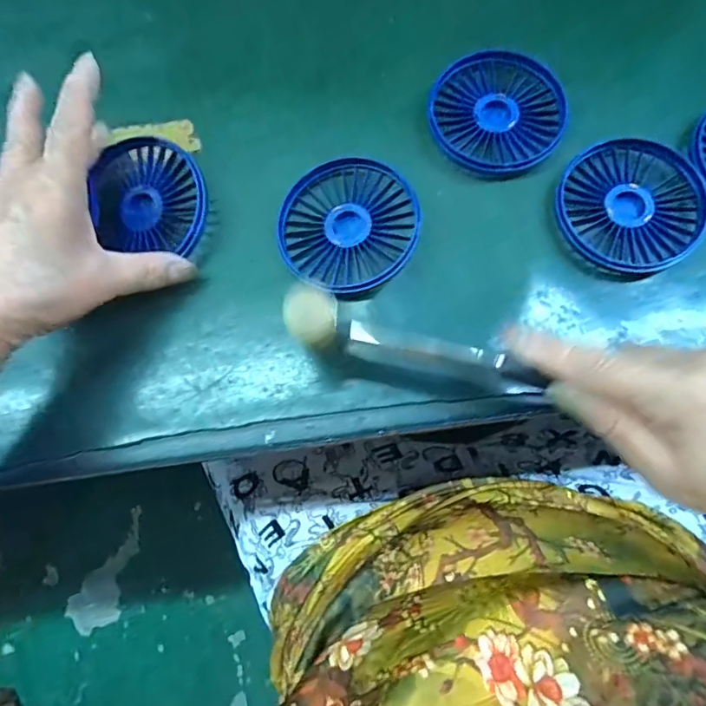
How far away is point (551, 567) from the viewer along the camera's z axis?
302mm

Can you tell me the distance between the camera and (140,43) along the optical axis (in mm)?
364

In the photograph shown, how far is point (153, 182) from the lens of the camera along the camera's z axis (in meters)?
0.321

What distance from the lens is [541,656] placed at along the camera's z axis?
0.224 metres

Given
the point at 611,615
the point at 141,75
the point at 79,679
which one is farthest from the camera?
the point at 79,679

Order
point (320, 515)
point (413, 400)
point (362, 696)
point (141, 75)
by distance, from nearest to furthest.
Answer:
point (362, 696) < point (413, 400) < point (141, 75) < point (320, 515)

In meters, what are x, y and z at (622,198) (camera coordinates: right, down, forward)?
(0.170, -0.098, 0.322)

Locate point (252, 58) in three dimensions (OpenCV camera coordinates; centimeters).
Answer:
(-7.1, -20.8, 36.0)

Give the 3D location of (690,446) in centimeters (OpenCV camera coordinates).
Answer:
(14.0, 3.9, 21.2)

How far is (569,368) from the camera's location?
237 millimetres

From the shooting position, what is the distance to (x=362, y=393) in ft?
1.007

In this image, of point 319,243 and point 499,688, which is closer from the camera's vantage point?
point 499,688

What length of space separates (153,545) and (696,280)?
3.189 feet

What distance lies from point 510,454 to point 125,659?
826mm

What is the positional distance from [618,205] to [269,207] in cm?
22.3

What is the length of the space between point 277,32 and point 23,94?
17.2 cm

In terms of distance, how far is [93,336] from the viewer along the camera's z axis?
0.334 metres

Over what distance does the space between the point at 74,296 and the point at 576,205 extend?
0.973ft

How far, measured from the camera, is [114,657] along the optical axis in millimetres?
909

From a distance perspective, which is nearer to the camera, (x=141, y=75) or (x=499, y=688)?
(x=499, y=688)

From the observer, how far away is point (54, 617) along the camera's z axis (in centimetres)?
92.7

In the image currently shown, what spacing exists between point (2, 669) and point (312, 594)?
2.745ft
